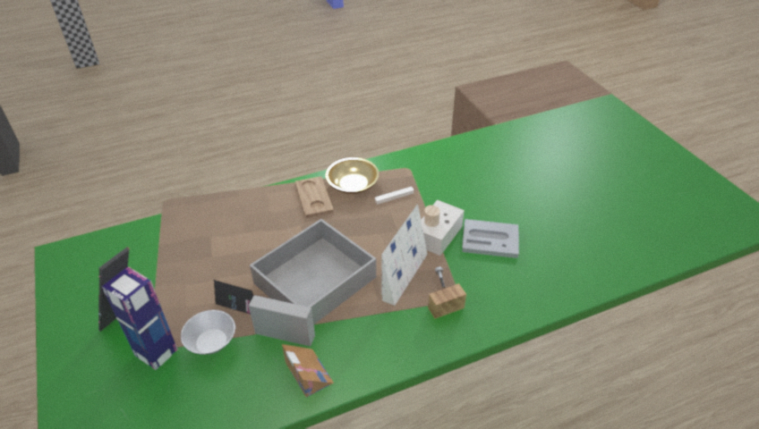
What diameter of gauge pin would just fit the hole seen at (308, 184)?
Around 2.9 centimetres.
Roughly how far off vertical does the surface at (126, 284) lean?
Around 90 deg.
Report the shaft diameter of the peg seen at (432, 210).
Around 2.9 centimetres.
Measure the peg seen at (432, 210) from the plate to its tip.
Around 2.9 centimetres.
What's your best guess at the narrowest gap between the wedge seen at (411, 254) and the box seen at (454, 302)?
Around 5.4 centimetres.
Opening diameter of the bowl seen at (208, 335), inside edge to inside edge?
Around 8.2 centimetres.
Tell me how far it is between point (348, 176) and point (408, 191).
Around 13.9 centimetres.
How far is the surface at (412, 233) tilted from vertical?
Around 12 deg.
